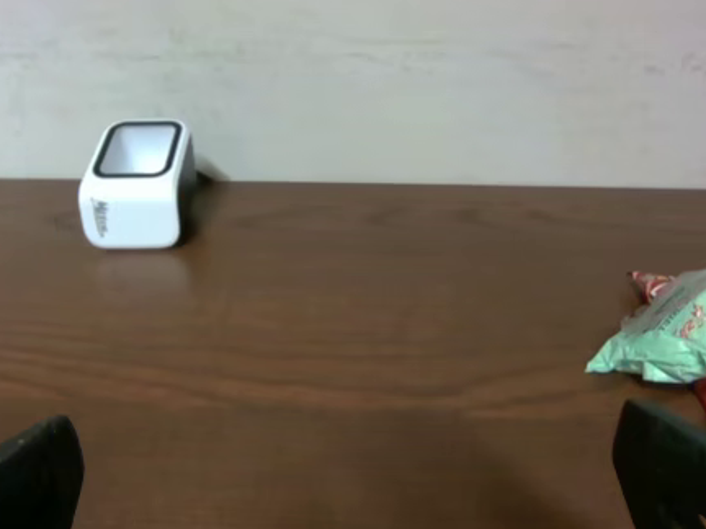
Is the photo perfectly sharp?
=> No, it looks a little soft and blurry.
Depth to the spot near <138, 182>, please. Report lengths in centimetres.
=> 45.2 cm
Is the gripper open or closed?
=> The gripper is open.
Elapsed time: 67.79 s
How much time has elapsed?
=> The elapsed time is 67.79 s.
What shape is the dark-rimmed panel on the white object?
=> It is roughly square with rounded corners.
